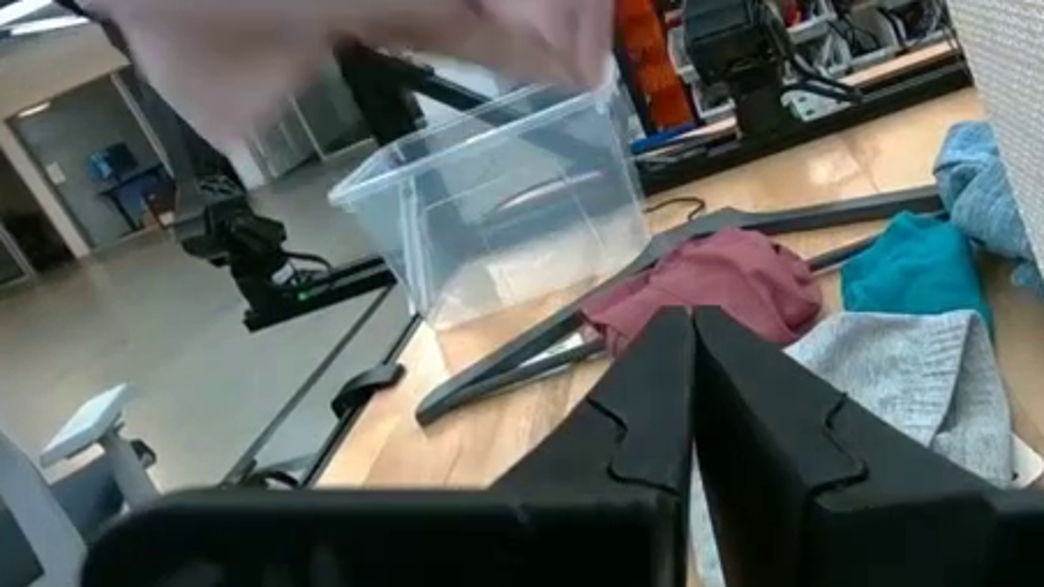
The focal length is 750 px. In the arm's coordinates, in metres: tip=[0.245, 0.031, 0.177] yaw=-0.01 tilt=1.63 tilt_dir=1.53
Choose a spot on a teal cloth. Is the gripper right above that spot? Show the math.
Teal cloth: pixel (911, 276)
Going straight down, the gripper lands: below the picture
Gap right in the picture ≈ 0.101 m
Gap up in the picture ≈ 0.279 m
Picture right, in the arm's axes = (cos(yaw), sin(yaw)) = (cos(-0.01), sin(-0.01)) = (1.000, -0.010)
Picture up, in the arm's axes = (-sin(yaw), cos(yaw)) = (0.010, 1.000)
Move = gap right × picture right + gap up × picture up = 0.101 × (1.000, -0.010) + 0.279 × (0.010, 1.000) = (0.104, 0.278) m
Goal = tip + move = (0.245, 0.031) + (0.104, 0.278) = (0.349, 0.309) m
Length of the move = √(0.104² + 0.278²) = 0.297 m
Lined up (within 0.02 m)? 0.297 ≥ 0.02, so no
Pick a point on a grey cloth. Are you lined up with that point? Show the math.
Grey cloth: pixel (911, 363)
Going straight down, the gripper lands: below the picture
Gap right in the picture ≈ 0.072 m
Gap up in the picture ≈ 0.207 m
Picture right, in the arm's axes = (cos(yaw), sin(yaw)) = (cos(-0.01), sin(-0.01)) = (1.000, -0.010)
Picture up, in the arm's axes = (-sin(yaw), cos(yaw)) = (0.010, 1.000)
Move = gap right × picture right + gap up × picture up = 0.072 × (1.000, -0.010) + 0.207 × (0.010, 1.000) = (0.074, 0.206) m
Goal = tip + move = (0.245, 0.031) + (0.074, 0.206) = (0.319, 0.237) m
Length of the move = √(0.074² + 0.206²) = 0.219 m
Lined up (within 0.02 m)? 0.219 ≥ 0.02, so no
